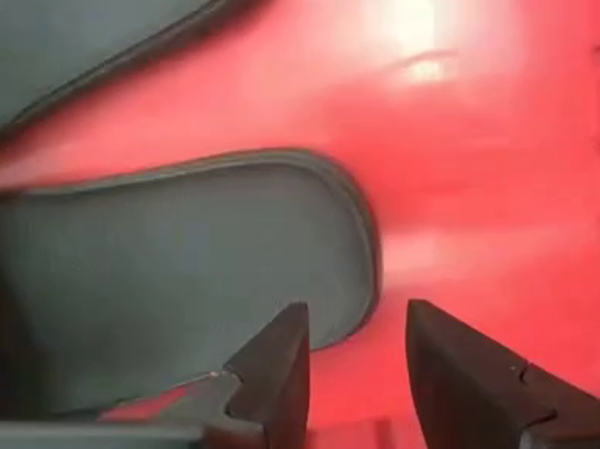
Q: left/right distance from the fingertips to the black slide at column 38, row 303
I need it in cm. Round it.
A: Left 12 cm
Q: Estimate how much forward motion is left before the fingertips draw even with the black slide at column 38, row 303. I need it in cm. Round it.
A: 8 cm
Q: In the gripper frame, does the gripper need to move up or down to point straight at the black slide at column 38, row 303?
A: Down
